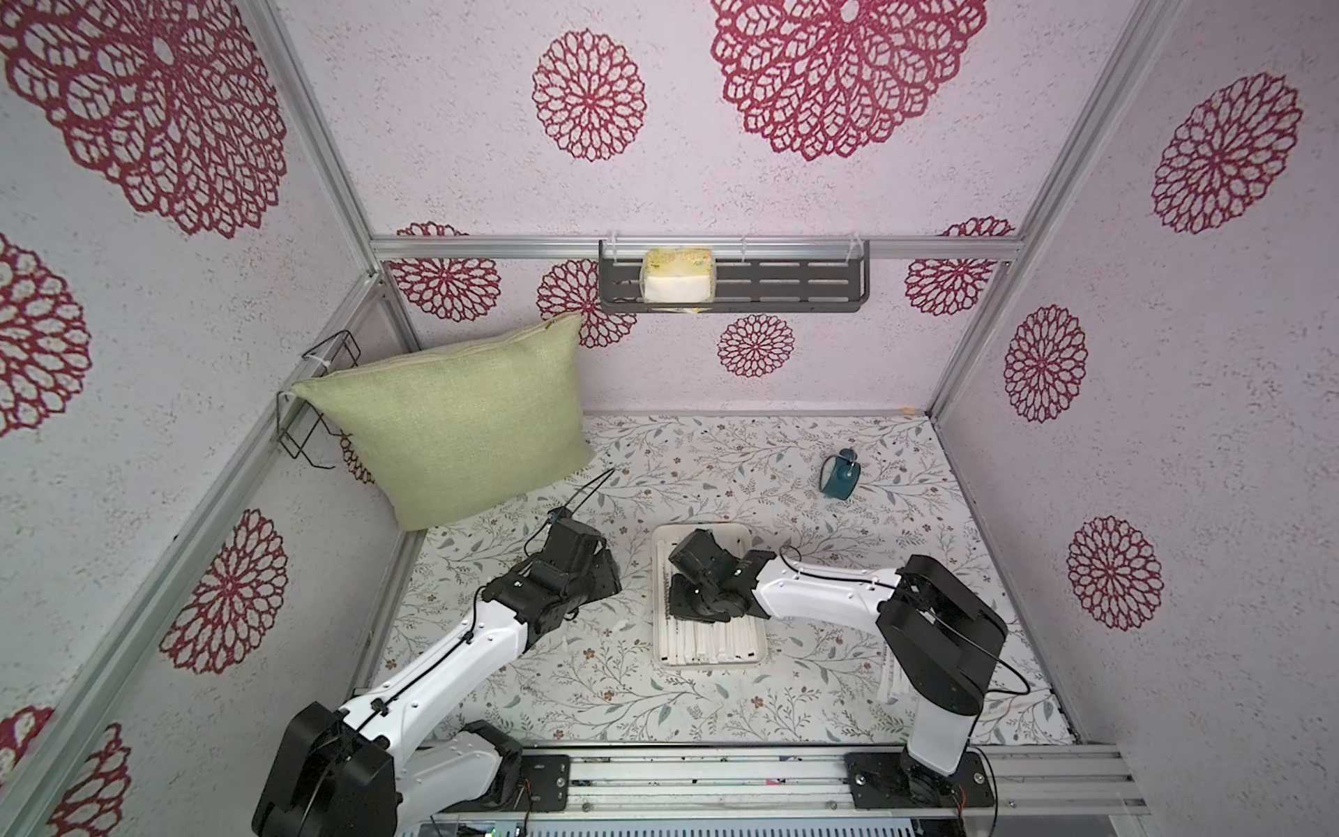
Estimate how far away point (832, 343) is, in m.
1.148
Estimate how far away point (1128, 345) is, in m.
0.768
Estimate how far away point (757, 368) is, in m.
1.210
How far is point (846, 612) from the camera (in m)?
0.554
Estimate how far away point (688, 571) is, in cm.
73.2
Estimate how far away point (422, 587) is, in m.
0.960
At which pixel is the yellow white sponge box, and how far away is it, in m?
(680, 280), 0.921 m
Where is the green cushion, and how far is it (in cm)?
(498, 416), 83.4 cm
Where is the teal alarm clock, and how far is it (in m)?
(846, 469), 1.023 m
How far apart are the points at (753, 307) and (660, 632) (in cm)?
60.3
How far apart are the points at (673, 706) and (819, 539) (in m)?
0.425
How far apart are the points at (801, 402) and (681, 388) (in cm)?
30.4
